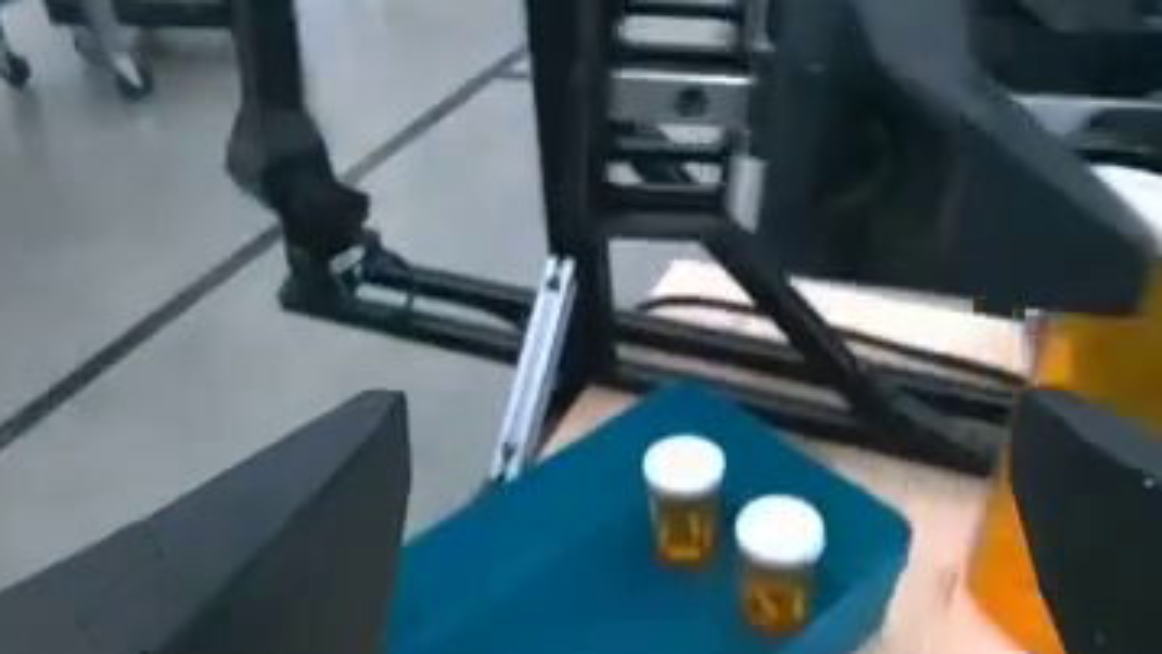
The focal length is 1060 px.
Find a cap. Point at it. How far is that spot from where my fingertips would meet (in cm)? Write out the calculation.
Where the fingertips would meet: pixel (708, 428), depth ≈ 10.9 cm
Cap: pixel (779, 528), depth ≈ 56.8 cm
Ahead = object depth − fingertip depth = 56.8 − 10.9 = 45.9 cm
Right of the fingertips ≈ 8.3 cm
Down from the fingertips ≈ 13.3 cm
Straight-line distance = √(ahead² + right² + down²) = √(45.9² + 8.3² + 13.3²) = 48.5 cm
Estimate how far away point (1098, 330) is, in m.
0.149
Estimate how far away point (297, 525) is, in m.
0.081
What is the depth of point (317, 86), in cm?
348.7
